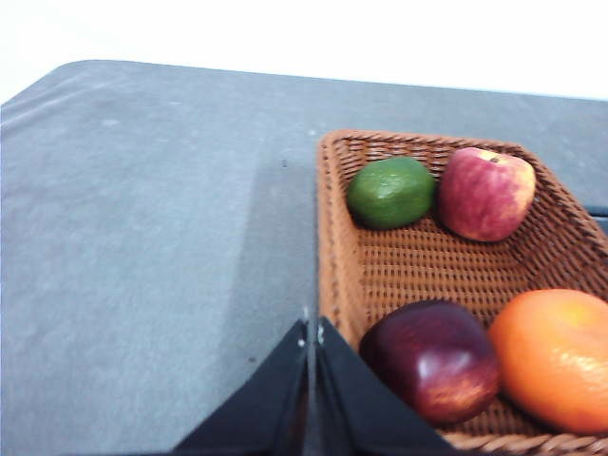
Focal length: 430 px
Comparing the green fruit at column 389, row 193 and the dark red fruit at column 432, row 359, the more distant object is the green fruit.
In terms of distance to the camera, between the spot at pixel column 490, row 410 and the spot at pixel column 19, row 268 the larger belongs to the spot at pixel column 19, row 268.
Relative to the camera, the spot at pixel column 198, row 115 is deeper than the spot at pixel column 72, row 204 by 170 mm.
